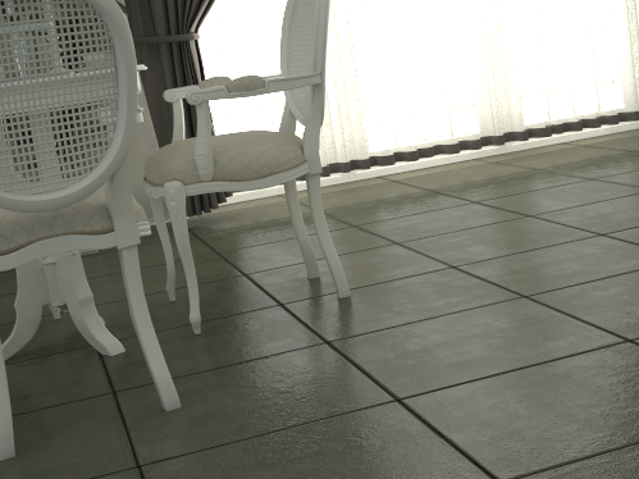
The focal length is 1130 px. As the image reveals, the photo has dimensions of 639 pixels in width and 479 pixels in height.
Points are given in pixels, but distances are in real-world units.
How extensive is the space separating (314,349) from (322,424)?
63 centimetres

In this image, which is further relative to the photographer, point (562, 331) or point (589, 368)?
point (562, 331)

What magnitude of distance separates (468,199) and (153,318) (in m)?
1.96

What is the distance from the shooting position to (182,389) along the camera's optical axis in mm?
2969

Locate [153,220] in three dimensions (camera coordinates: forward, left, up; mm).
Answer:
(6059, 864, 98)

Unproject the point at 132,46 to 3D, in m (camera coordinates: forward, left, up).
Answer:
(2.64, 0.42, 0.44)

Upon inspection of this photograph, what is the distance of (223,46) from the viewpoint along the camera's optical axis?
596 cm

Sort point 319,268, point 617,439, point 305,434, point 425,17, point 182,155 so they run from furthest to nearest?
point 425,17 → point 319,268 → point 182,155 → point 305,434 → point 617,439

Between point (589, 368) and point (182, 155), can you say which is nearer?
point (589, 368)

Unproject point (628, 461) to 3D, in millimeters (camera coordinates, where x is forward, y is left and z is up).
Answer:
(2029, -564, -408)

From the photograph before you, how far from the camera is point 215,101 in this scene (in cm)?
598

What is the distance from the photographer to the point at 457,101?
6.39 metres

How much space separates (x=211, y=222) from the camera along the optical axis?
19.1ft

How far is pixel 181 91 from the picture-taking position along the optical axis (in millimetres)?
3948

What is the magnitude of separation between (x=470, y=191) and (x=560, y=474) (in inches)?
140

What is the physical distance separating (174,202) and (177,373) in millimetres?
570

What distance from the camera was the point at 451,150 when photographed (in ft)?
20.7

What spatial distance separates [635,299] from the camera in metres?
3.10

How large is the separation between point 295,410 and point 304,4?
5.52ft

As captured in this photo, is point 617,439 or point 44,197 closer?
point 617,439

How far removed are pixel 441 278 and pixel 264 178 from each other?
0.69m

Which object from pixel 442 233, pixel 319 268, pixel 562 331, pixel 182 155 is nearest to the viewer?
pixel 562 331

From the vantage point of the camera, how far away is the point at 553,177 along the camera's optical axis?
5.55 m
